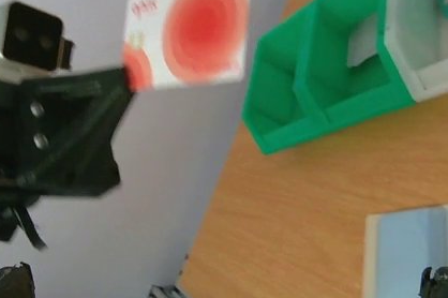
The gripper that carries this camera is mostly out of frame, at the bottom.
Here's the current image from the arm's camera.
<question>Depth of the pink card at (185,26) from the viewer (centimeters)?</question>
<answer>20.7 cm</answer>
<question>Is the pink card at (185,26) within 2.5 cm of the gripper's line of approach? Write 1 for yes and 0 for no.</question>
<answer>0</answer>
